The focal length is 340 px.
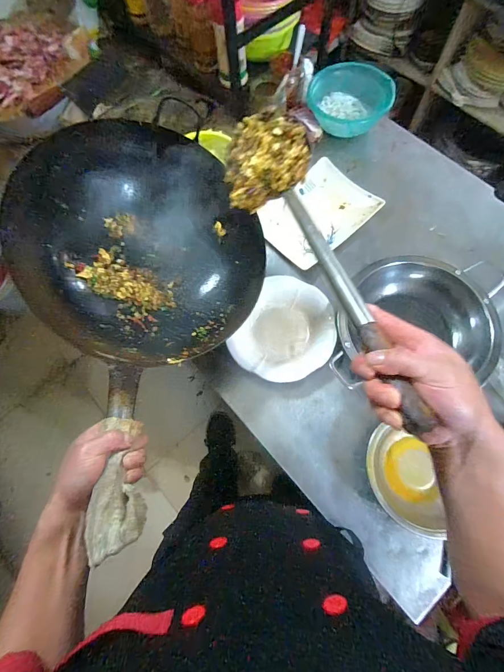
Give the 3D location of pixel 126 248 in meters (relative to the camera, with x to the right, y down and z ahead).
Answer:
(-0.224, -0.157, 0.601)

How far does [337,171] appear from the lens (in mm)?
789

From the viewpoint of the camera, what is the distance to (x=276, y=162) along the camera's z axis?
468 millimetres

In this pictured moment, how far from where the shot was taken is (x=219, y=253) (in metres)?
0.630

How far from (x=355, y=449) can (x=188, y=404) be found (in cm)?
87.6

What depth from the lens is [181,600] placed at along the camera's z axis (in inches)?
15.94

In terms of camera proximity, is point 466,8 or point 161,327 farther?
point 466,8

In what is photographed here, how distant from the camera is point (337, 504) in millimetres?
580

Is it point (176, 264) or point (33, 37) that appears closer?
point (176, 264)

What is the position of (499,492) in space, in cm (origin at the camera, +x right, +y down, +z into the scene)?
(20.4, 12.9, 27.7)

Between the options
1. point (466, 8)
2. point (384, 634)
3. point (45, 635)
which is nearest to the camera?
point (45, 635)

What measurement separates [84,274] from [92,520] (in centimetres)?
37.6

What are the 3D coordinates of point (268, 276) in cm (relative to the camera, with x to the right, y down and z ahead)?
(3.6, -13.2, 74.1)

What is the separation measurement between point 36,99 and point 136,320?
0.691 meters

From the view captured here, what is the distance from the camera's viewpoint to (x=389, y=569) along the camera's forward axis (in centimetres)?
54.1

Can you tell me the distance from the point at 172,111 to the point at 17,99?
1.255 feet

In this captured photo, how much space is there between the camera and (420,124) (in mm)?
1539

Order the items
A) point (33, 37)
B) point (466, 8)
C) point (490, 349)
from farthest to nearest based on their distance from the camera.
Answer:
point (466, 8)
point (33, 37)
point (490, 349)

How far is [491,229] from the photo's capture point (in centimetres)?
75.5

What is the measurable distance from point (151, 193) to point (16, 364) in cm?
119.4

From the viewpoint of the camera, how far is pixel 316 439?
2.027 ft

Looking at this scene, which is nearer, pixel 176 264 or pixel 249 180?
pixel 249 180

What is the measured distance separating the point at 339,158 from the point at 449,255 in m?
0.357
